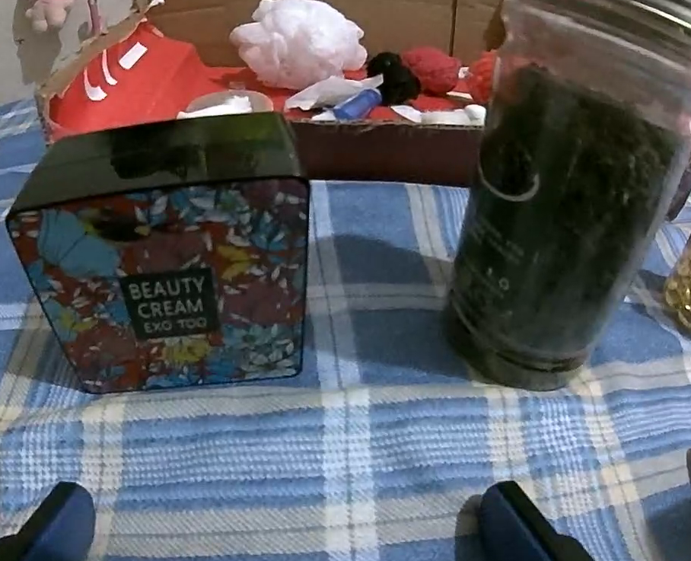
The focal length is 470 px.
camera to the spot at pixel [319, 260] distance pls 17.6 centimetres
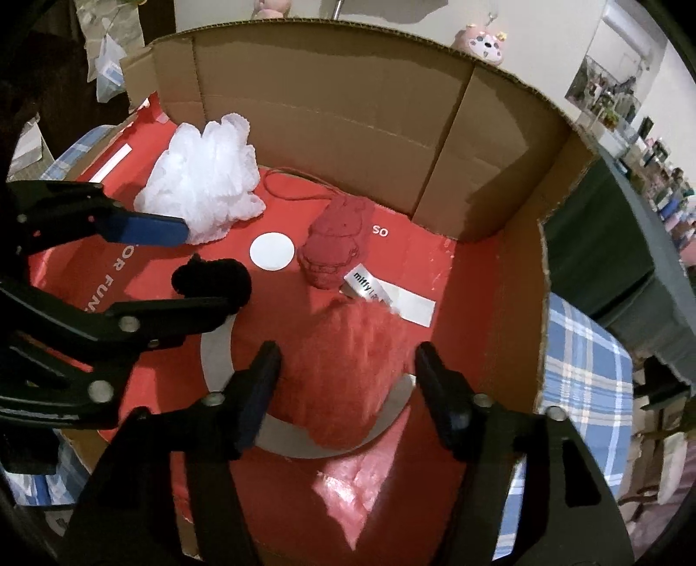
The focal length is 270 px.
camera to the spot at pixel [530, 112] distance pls 10.3 centimetres
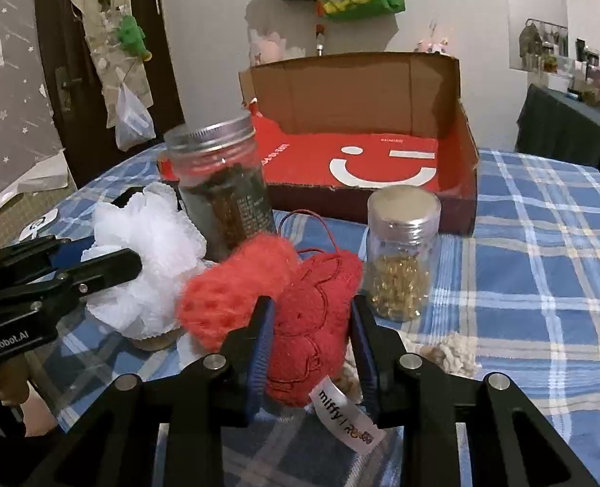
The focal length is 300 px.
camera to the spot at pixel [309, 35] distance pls 110.0 centimetres
